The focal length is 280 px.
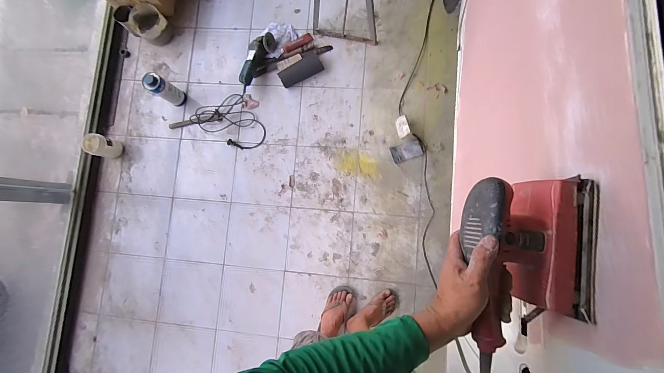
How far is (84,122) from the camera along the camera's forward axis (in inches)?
62.81

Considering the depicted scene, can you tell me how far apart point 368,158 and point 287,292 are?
763mm

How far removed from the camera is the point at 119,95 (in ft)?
5.189

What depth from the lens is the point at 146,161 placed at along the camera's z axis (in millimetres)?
1574

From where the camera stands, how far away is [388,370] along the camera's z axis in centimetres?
35.4

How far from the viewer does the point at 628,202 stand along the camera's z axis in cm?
35.6

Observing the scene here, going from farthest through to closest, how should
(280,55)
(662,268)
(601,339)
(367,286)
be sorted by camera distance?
(280,55)
(367,286)
(601,339)
(662,268)

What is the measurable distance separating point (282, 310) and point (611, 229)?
1.301 m

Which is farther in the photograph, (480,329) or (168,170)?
(168,170)

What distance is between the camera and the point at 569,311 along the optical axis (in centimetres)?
37.3

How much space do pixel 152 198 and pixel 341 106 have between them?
44.92 inches

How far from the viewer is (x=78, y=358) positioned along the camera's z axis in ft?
5.185

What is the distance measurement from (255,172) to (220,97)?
44.4cm

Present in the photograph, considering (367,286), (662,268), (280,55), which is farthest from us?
(280,55)

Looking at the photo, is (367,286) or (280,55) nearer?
(367,286)

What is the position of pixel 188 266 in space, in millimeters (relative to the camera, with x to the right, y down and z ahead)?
(-735, 413, 1455)

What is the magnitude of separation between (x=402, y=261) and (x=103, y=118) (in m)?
1.777

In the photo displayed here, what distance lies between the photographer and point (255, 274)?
1.430 metres

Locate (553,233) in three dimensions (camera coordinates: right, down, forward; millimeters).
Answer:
(290, 62, 372)

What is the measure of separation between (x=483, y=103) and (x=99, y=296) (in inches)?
82.23

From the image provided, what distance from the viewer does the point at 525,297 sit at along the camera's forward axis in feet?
1.333

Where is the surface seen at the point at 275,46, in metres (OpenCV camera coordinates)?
(-0.294, -0.730, 1.476)

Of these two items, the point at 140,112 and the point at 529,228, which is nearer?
the point at 529,228
